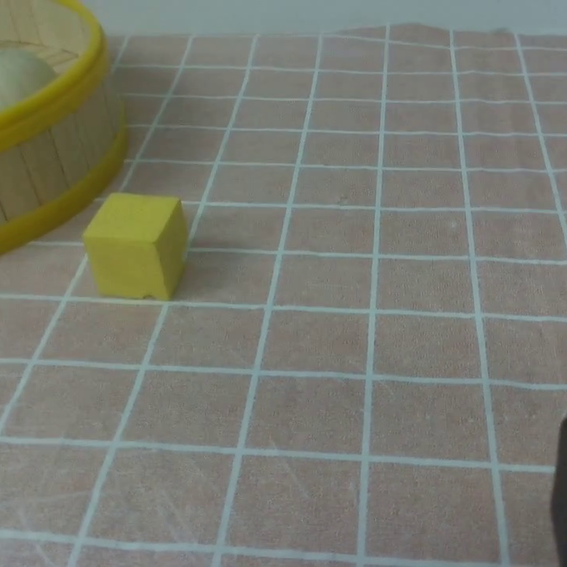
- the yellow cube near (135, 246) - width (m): 0.05
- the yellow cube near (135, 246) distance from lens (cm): 32
